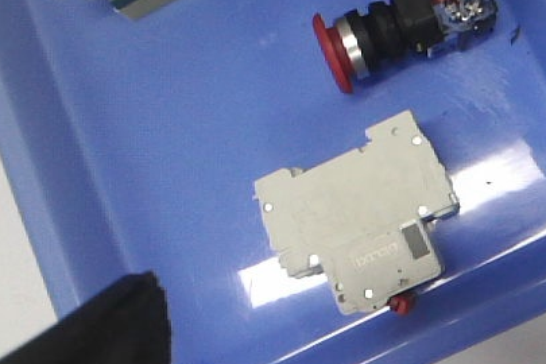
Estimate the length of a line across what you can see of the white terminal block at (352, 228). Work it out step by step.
True span ≈ 7.7 cm
Edges: (280, 262), (452, 182)
Apparent span = √((452 − 280)² + (262 − 182)²) = 190 px
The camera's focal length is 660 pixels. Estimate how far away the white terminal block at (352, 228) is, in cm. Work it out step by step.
Distance from the camera = focal length × true span ÷ apparent span = 660 × 7.7 ÷ 190 = 26.7 cm
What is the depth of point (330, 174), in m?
0.268
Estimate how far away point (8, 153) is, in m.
0.307
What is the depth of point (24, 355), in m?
0.079
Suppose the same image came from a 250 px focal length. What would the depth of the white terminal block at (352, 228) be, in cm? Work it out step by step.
Distance from the camera = focal length × true span ÷ apparent span = 250 × 7.7 ÷ 190 = 10.1 cm
